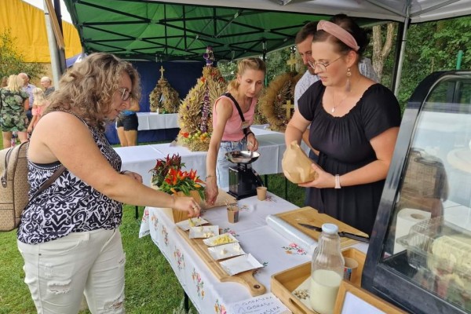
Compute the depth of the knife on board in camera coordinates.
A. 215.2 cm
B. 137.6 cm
B.
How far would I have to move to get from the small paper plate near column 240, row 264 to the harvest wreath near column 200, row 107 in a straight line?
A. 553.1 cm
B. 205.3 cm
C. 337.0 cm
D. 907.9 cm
B.
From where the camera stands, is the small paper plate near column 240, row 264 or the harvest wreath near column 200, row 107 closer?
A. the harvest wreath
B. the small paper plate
B.
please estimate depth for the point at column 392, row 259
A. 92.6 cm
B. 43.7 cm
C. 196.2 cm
A.
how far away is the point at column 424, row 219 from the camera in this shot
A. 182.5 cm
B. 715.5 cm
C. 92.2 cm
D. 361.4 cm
C.
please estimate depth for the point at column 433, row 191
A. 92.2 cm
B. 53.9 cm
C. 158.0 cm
A.
